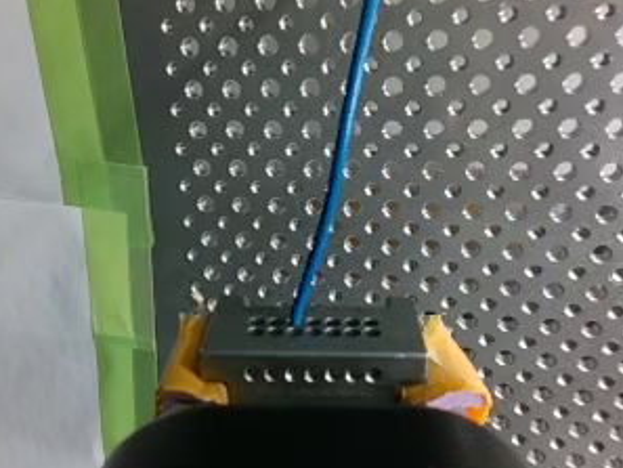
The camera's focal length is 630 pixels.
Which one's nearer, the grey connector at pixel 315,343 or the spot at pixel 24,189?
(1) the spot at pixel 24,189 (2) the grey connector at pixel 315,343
(2)
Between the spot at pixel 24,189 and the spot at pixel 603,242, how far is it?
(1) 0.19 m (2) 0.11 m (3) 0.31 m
(3)
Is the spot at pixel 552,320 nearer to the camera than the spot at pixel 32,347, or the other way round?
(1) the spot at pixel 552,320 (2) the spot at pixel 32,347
(1)
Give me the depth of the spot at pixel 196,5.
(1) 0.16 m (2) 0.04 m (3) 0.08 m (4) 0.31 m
(4)
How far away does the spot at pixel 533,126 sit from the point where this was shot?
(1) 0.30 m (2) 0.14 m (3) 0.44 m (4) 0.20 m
(1)
